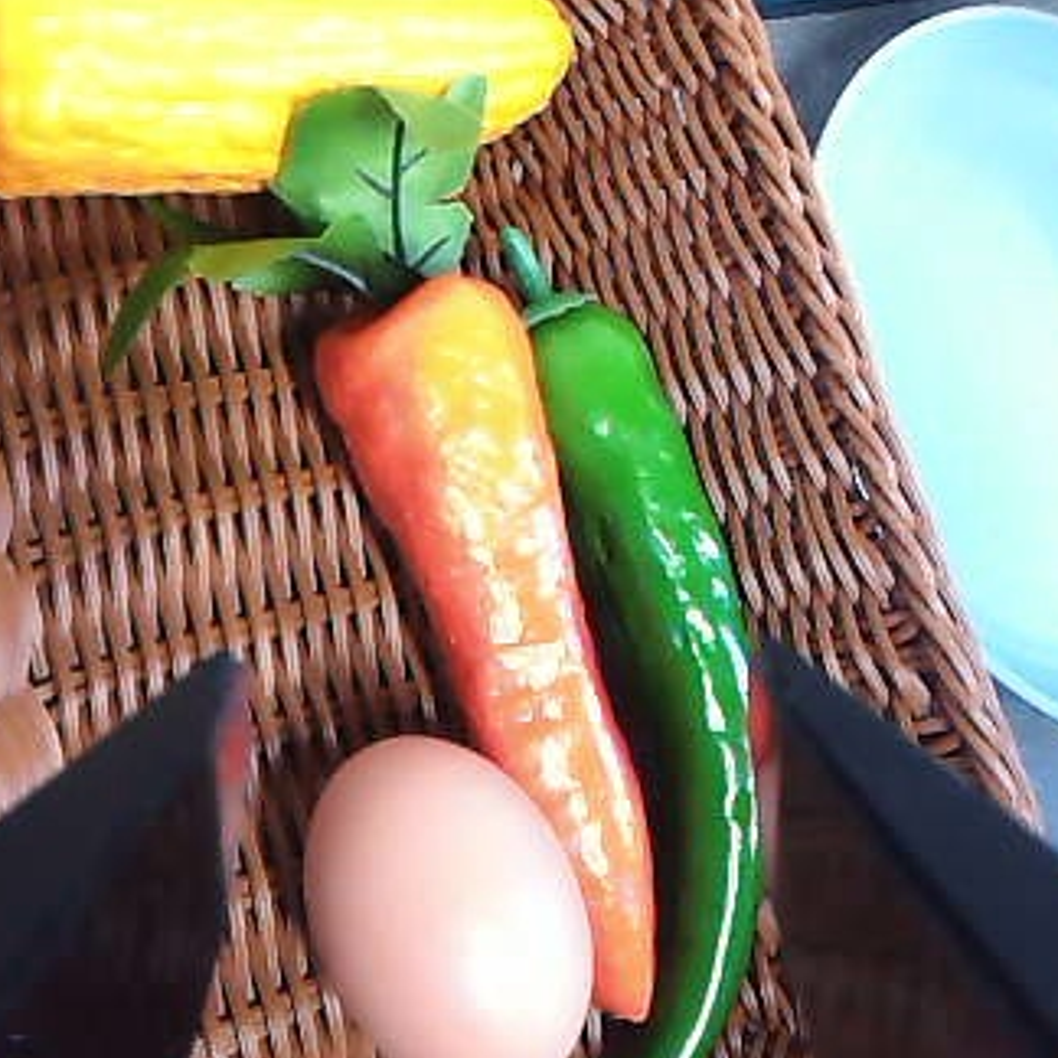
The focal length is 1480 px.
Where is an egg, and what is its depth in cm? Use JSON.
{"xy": [452, 935], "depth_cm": 24.1}
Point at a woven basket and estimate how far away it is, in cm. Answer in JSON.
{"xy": [53, 533], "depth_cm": 26.5}
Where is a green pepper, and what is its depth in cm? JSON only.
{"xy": [648, 540], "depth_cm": 29.4}
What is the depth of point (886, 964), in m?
0.092
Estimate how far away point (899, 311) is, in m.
0.403
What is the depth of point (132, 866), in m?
0.093
